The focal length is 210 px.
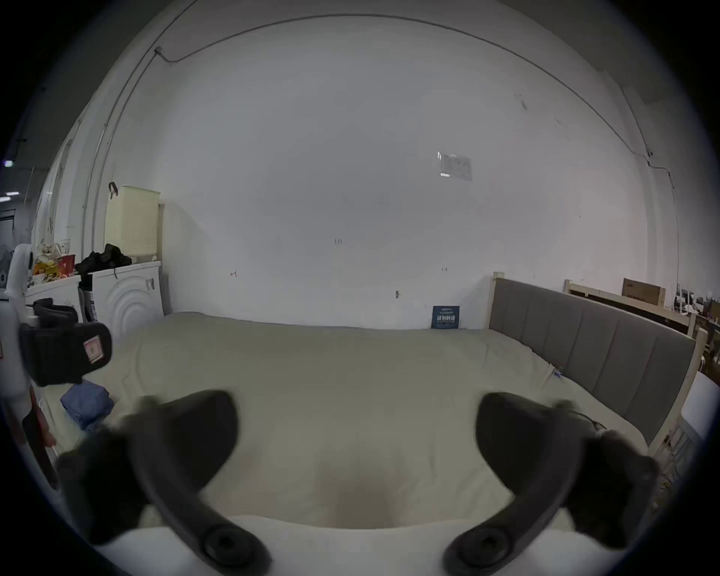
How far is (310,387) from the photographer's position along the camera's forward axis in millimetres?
581

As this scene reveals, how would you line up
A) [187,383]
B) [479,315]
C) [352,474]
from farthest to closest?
[479,315]
[187,383]
[352,474]

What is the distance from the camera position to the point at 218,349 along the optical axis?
2.387 feet

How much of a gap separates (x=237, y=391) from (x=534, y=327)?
3.762ft

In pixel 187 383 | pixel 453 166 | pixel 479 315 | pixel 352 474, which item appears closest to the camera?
pixel 352 474

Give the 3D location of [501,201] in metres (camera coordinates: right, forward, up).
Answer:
(0.891, 1.085, 0.552)

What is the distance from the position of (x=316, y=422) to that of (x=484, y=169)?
1512 mm

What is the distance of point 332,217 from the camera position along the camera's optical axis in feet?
3.626

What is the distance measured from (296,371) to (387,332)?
56.8 centimetres

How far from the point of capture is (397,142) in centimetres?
103.0

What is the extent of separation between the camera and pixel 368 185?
3.531 feet

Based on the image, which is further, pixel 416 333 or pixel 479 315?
pixel 479 315

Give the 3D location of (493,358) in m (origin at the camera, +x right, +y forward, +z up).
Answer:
(0.543, 0.729, -0.285)

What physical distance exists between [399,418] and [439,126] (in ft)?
4.838

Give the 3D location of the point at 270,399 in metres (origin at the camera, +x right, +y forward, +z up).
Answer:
(-0.245, 0.498, -0.302)

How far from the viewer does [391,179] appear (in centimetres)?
107.1

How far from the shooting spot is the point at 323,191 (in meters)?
1.080

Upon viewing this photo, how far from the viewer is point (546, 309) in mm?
663

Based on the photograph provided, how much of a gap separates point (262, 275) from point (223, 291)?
307 millimetres

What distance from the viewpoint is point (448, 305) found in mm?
1188

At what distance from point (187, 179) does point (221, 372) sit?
1.360 meters

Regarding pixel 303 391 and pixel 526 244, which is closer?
pixel 303 391

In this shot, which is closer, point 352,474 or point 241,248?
point 352,474
